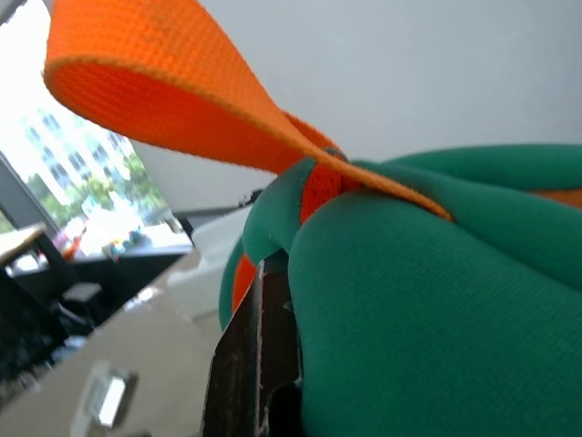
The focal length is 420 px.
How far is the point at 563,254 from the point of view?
61 millimetres

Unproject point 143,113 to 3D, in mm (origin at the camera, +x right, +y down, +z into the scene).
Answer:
(-24, -17, 68)

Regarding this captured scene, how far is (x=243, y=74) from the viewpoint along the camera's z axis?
0.065m

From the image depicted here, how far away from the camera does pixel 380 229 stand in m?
0.067

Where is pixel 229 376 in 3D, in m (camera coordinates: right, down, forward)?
(-0.010, 0.025, 0.065)

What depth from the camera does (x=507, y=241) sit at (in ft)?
0.215

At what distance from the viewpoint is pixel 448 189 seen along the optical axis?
0.250ft

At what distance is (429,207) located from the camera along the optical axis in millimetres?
74

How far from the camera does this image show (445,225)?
0.069 metres

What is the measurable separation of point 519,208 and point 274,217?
0.046 metres

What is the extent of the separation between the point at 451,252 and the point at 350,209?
18 mm

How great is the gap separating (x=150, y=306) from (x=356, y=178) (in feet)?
2.378

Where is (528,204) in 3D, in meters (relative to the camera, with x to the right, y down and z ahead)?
(0.038, -0.002, 0.069)

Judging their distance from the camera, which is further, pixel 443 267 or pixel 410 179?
pixel 410 179

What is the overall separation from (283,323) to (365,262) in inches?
0.66

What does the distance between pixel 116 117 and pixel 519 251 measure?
6.7 centimetres

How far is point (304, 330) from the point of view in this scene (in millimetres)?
65

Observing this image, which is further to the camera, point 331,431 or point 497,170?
point 497,170

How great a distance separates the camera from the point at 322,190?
0.284ft

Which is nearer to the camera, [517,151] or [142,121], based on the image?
[142,121]

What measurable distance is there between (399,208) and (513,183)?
0.035 m
